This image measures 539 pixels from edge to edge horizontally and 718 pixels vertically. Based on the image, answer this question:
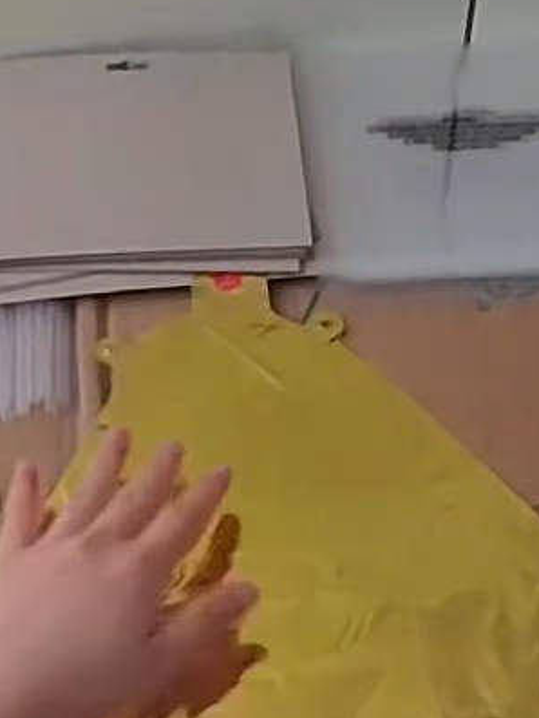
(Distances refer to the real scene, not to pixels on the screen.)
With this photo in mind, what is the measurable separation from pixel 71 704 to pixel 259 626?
0.323 ft

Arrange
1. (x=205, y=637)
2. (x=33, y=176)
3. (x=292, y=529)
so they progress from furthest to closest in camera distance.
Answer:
(x=33, y=176), (x=292, y=529), (x=205, y=637)

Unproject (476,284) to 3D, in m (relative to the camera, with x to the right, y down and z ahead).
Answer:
(0.114, -0.040, 0.556)

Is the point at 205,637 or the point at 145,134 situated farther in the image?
the point at 145,134

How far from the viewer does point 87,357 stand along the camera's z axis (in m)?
0.53

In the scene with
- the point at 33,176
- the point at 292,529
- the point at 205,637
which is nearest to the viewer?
the point at 205,637

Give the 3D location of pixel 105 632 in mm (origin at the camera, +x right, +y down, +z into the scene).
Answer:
(-63, 105, 385)

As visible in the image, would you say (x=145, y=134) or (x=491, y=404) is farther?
(x=145, y=134)

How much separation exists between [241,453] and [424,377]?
0.10 metres

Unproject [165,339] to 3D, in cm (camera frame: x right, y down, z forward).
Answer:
(-5.3, -0.9, 53.7)

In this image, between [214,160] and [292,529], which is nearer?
[292,529]

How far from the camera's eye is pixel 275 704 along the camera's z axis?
418mm

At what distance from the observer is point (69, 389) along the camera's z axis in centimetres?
52.2

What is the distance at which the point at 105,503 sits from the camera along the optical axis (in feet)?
1.43

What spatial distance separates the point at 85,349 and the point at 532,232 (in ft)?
1.11

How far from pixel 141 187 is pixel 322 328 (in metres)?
0.20

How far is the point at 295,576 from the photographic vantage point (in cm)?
45.4

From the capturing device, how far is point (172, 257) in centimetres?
56.4

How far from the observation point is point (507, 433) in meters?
0.50

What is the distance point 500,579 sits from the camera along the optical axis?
0.44 meters

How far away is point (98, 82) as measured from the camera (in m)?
0.66

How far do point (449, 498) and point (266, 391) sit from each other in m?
0.11

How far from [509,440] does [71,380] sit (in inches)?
8.75
